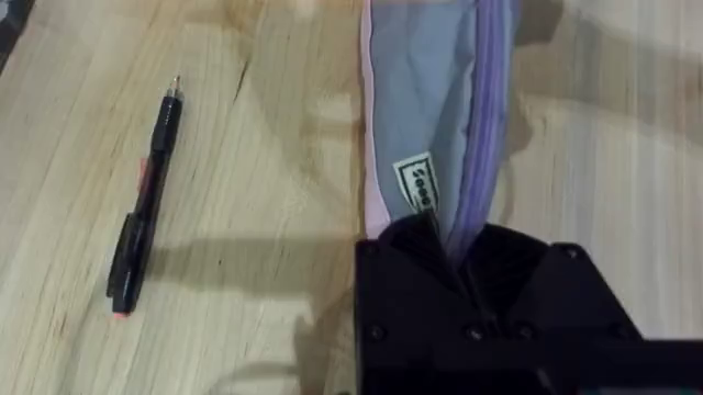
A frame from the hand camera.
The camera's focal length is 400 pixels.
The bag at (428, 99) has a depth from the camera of 19.3 centimeters.
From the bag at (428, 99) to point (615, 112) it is 18.9 centimeters.
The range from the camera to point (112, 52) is 25.4 centimeters.
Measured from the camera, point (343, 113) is 26.5 centimeters away.
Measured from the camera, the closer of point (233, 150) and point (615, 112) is point (233, 150).
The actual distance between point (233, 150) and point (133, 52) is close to 9.2 centimeters.
